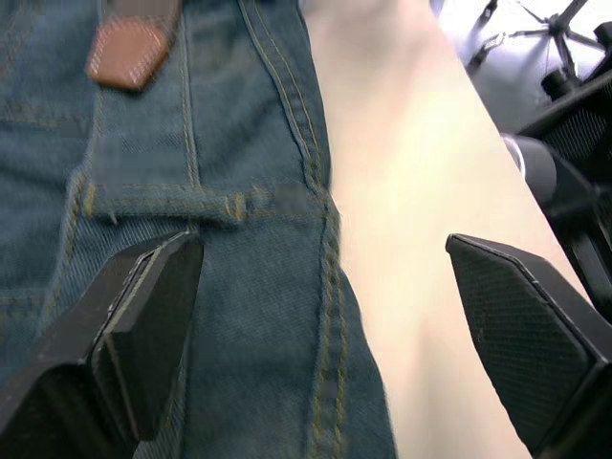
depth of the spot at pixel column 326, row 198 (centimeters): 16.3
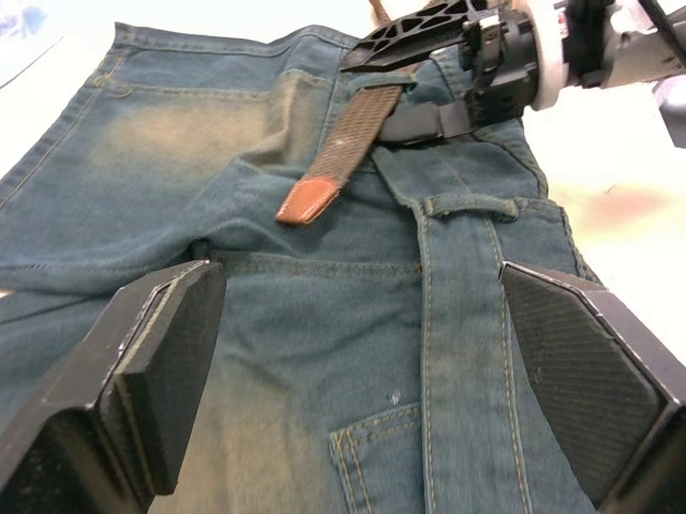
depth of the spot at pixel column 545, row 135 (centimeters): 33.3
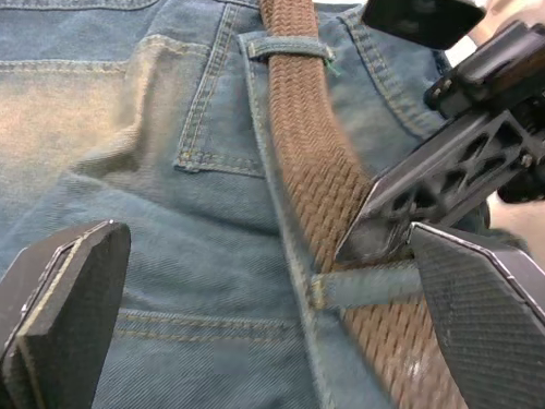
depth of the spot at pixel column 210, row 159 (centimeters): 21.7
